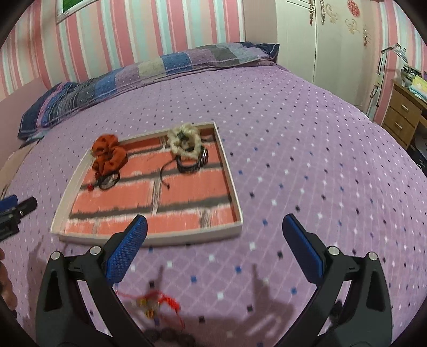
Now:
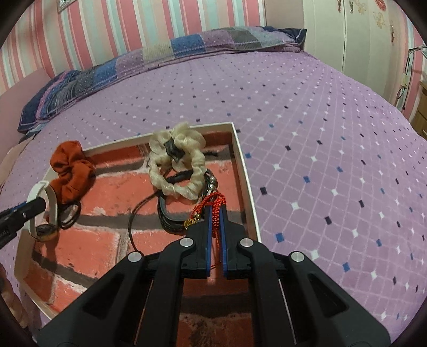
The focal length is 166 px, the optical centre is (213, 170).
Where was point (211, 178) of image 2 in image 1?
[204, 149]
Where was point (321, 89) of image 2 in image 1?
[279, 97]
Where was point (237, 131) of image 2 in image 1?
[217, 128]
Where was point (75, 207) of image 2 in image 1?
[115, 175]
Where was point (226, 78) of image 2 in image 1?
[210, 94]
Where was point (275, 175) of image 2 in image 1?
[238, 147]
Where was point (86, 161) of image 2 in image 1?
[121, 147]
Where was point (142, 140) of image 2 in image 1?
[162, 133]
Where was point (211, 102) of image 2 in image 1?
[200, 112]
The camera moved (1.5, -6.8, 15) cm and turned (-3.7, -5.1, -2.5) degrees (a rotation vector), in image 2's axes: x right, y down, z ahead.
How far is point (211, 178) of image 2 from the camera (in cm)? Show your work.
Same point in image 1: (204, 149)
Lens distortion: small
Without the rotation = (204, 149) rotated by (3.7, 5.1, 2.5) degrees = (220, 138)
Shift in y = 138 - 178 = -40 px
Pixels from centre = 138 - 170 = -32 px
Depth = (focal length * move down - pixels from centre * move ahead) / shift = (166 * (-6.8) - (-32) * 15) / (-40) = (-1128.8 - (-480)) / (-40) = -648.8 / (-40) = 16.2 cm
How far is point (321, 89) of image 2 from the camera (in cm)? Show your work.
Same point in image 1: (279, 97)
Lens distortion: too large to triangulate
Depth ≈ 30.8 cm
